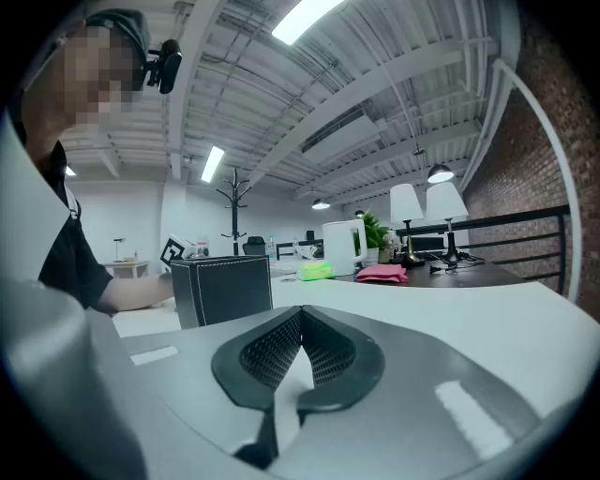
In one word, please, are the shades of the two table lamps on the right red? White.
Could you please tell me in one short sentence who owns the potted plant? I'm sorry, but the photo can't show who owns it.
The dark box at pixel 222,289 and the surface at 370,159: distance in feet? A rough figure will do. 12 feet.
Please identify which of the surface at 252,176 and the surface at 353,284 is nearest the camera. The surface at 353,284.
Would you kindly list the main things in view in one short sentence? I can see a person, a stitched box, a kettle-like pitcher, a bright sponge-like item, a folded cloth, table lamps, a plant and a coat rack.
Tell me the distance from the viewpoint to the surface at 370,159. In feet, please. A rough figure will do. 10 feet.
